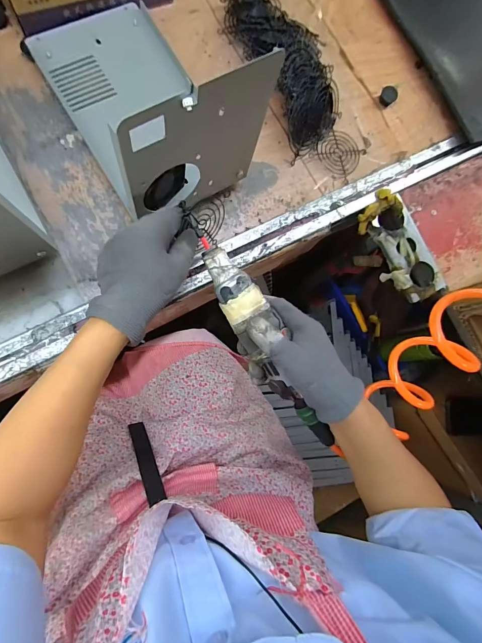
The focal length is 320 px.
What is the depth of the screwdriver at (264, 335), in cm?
31.8
